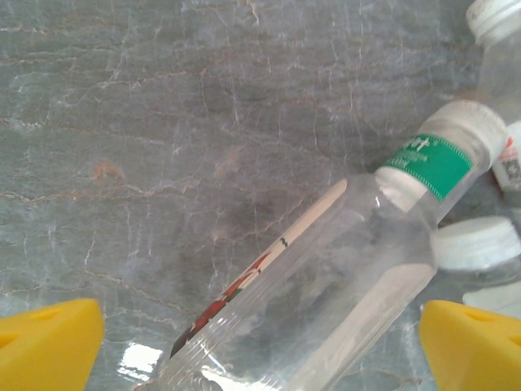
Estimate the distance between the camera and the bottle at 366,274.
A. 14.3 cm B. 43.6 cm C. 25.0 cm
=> A. 14.3 cm
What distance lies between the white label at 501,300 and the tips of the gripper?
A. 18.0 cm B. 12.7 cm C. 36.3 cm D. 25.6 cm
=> A. 18.0 cm
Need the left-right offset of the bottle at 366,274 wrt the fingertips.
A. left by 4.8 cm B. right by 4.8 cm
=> B. right by 4.8 cm
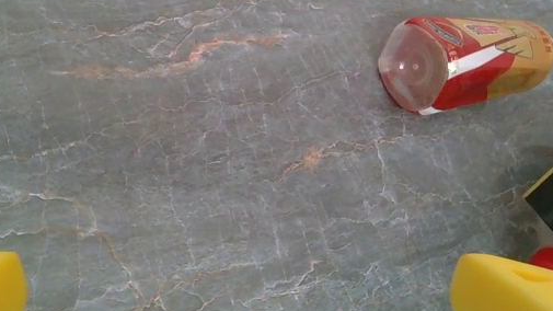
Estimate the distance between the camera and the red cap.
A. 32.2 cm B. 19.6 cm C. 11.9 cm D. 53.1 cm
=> A. 32.2 cm
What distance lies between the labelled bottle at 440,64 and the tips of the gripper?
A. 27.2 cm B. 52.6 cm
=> A. 27.2 cm
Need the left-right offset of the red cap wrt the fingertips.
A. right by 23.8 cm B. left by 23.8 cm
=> A. right by 23.8 cm
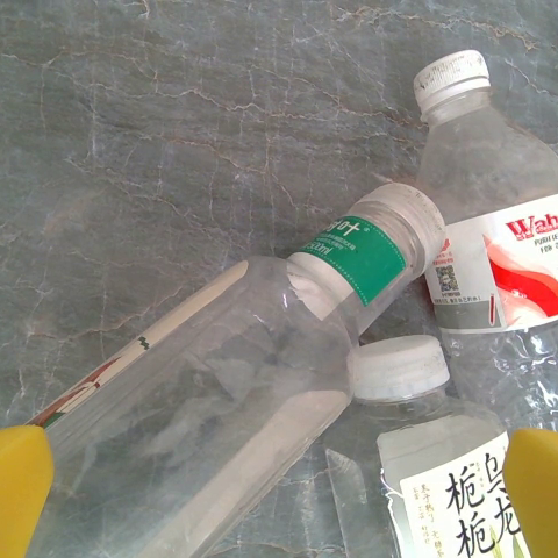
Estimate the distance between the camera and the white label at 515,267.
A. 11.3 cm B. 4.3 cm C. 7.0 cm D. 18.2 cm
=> D. 18.2 cm
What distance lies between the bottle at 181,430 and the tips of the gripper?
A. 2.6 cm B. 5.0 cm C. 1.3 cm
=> B. 5.0 cm
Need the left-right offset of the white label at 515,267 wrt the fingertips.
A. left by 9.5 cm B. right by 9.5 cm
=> B. right by 9.5 cm
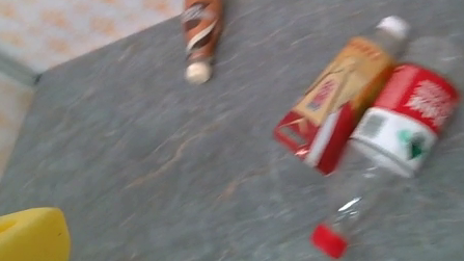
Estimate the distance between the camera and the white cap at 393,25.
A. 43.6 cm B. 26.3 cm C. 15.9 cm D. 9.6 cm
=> A. 43.6 cm
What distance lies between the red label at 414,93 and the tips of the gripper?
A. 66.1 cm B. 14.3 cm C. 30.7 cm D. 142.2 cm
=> C. 30.7 cm
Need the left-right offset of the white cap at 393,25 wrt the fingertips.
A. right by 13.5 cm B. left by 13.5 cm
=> A. right by 13.5 cm
